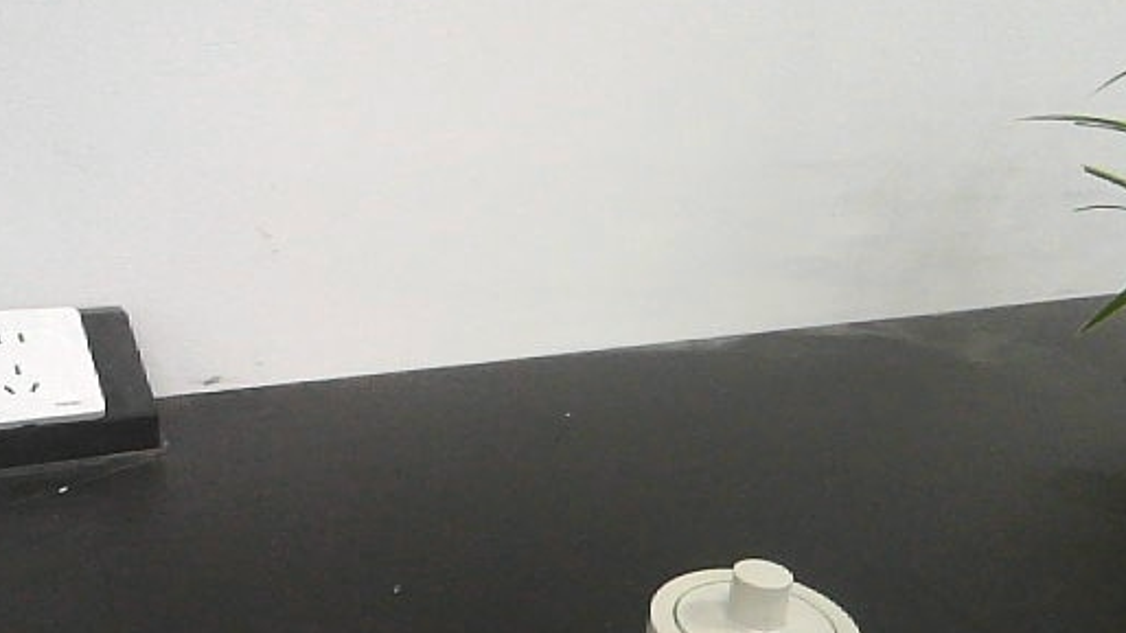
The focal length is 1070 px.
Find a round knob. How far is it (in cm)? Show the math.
Position in the image: (759, 601)
Opposite edges: (753, 629), (764, 560)
Span in pixels = √((764 − 753)² + (629 − 560)²) = 70 px
Physical span ≈ 2.6 cm
Depth = focal length × physical span ÷ span in pixels = 1070 × 2.6 ÷ 70 = 39.7 cm
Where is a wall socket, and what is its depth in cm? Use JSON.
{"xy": [7, 366], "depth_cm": 64.8}
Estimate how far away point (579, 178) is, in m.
0.886
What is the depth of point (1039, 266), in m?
1.295
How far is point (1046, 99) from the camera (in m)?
1.178
